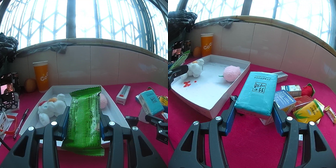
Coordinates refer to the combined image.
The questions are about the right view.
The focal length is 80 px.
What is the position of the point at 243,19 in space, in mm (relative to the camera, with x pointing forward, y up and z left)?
(358, 389, 55)

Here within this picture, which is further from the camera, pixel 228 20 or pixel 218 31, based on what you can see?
pixel 218 31

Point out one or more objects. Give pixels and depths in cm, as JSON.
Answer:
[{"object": "white tray", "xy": [233, 82], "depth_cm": 21.1}, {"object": "teal tissue pack", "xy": [258, 92], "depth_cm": 11.0}]

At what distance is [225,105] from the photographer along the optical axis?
18.9 cm

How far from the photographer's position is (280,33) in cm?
35.2

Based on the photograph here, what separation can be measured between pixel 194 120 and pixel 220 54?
0.446 metres

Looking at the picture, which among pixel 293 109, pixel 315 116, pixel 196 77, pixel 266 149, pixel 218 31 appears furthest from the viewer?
pixel 218 31

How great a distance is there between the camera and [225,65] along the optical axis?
0.380 meters

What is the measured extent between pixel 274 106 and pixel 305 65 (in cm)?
46.0

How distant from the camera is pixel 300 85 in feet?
1.139

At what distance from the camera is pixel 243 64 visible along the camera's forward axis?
1.244 ft

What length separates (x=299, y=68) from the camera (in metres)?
0.431

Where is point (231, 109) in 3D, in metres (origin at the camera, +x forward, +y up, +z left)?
(0.094, -0.032, 0.026)

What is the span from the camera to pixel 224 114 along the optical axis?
85 millimetres

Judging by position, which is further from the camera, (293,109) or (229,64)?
(229,64)

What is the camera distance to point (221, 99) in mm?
159

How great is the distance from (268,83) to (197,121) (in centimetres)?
10.9

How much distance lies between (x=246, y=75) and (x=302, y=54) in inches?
14.13
